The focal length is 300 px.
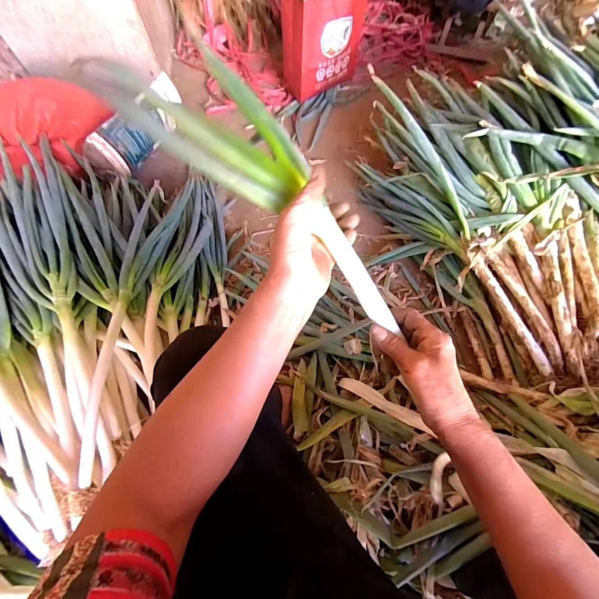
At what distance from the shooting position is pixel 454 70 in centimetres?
124.4

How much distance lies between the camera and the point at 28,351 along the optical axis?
0.62m

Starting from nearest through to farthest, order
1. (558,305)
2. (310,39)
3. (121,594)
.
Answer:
(121,594), (558,305), (310,39)

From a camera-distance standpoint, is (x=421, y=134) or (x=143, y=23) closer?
(x=421, y=134)

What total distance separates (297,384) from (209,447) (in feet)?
1.44

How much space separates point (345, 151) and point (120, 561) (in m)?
1.16

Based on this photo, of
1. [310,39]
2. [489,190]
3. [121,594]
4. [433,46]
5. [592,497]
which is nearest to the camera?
[121,594]

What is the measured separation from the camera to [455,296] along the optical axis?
0.78 meters

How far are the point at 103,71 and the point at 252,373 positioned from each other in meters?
1.48

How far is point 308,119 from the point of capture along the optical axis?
113.2 centimetres

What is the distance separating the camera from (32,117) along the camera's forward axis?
881mm

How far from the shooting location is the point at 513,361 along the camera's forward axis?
0.70 metres

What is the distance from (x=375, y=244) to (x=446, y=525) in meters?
0.69

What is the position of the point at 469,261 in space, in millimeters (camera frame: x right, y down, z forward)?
(396, -89, 690)

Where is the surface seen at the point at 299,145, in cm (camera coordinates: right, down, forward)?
(0.1, -55.8, 107.7)

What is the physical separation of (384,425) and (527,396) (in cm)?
30.6

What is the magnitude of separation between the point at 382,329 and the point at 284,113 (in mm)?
1121

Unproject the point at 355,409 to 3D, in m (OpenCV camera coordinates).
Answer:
(0.119, 0.235, 0.637)

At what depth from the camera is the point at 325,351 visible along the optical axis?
0.71m

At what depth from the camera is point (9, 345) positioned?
0.59m

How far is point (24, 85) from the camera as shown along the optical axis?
0.85 metres

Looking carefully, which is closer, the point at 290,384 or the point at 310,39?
the point at 290,384
